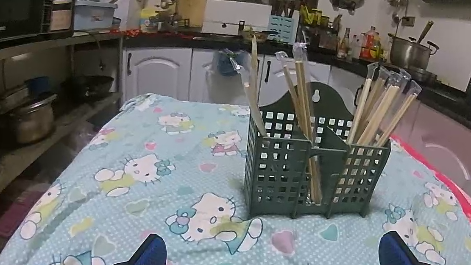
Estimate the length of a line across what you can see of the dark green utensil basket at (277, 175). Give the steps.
Real size ≈ 17.5 cm
Edges: (316, 213), (319, 82)
Size in pixels = √((319 - 316)² + (213 - 82)²) = 131 px
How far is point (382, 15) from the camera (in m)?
1.710
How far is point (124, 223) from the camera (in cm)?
26.5
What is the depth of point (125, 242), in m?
0.240
